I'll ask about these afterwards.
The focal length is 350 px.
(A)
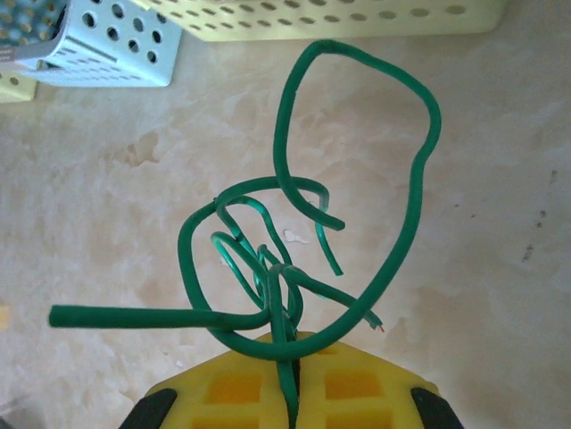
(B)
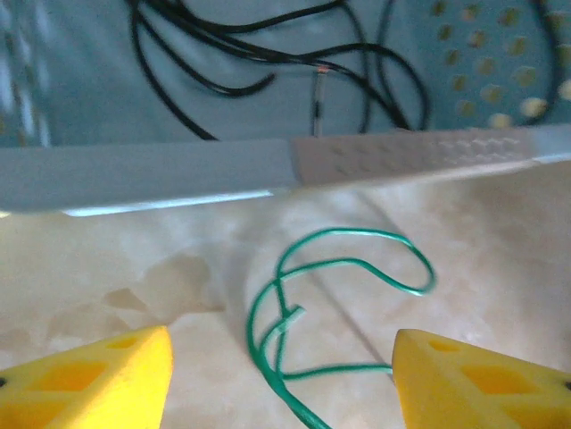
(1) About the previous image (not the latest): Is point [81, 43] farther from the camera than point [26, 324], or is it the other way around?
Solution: Point [26, 324]
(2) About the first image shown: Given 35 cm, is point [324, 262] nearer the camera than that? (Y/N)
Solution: Y
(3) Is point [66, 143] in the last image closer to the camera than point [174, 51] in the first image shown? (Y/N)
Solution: Y
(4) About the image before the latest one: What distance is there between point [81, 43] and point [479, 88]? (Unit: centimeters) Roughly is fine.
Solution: Approx. 22 cm
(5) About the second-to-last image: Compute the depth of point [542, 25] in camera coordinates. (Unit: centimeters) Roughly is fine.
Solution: Approx. 15 cm
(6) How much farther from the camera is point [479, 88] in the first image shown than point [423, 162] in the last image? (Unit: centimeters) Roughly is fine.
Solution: 7 cm
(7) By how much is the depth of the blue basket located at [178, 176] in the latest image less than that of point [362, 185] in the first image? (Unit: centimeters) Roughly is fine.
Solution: 12 cm
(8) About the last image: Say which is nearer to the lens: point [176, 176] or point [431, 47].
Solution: Point [176, 176]
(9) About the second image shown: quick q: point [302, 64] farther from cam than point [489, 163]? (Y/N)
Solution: Y
